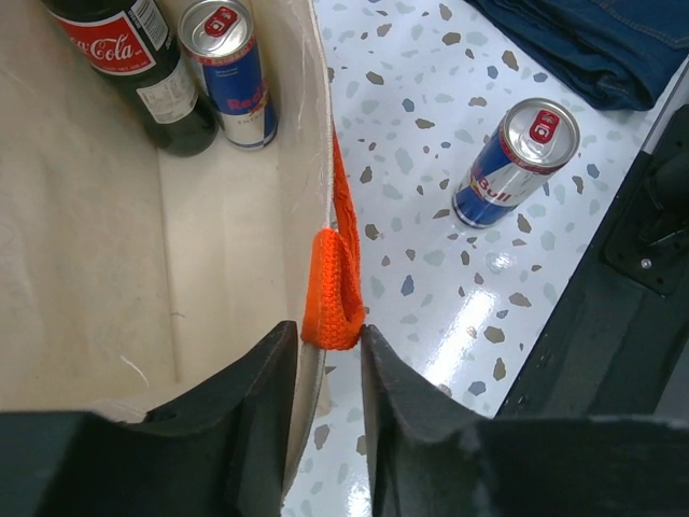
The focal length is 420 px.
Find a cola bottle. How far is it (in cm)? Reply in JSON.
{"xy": [127, 42], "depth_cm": 26.2}
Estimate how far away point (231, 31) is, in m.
0.286
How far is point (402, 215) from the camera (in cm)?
40.1
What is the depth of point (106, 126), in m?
0.333
